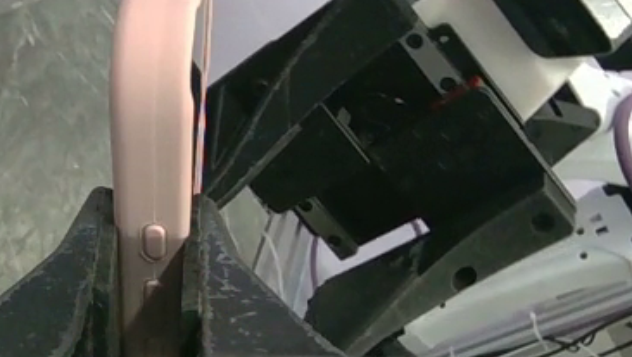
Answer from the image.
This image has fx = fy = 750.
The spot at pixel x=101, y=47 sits 719 mm from the camera.
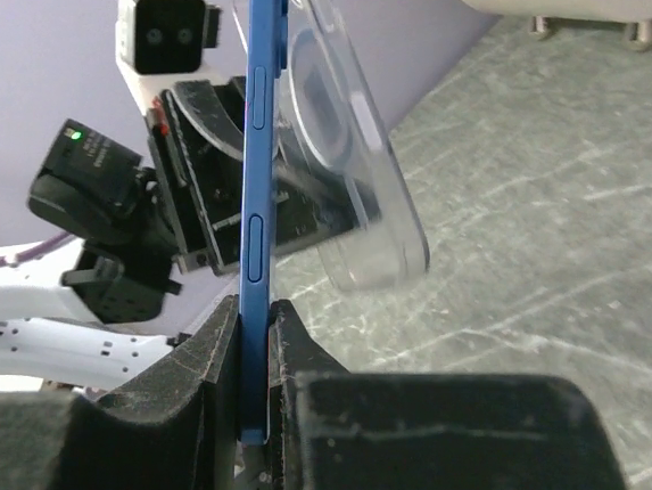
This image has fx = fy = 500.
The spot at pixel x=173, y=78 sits 270 mm from the camera.
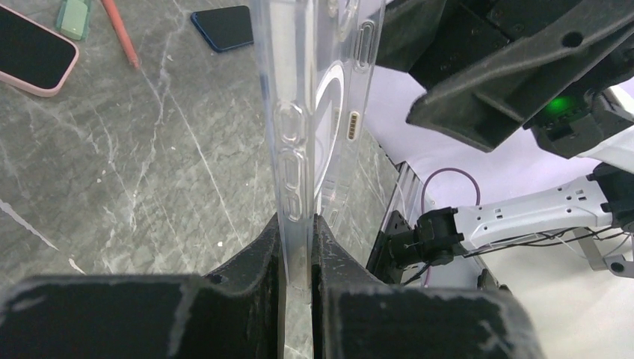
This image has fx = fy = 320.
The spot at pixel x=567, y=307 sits 1107 mm from the camera.
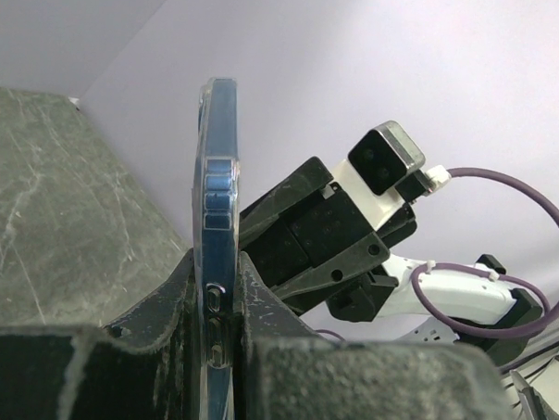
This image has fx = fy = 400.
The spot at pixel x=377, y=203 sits 314 mm from the camera.
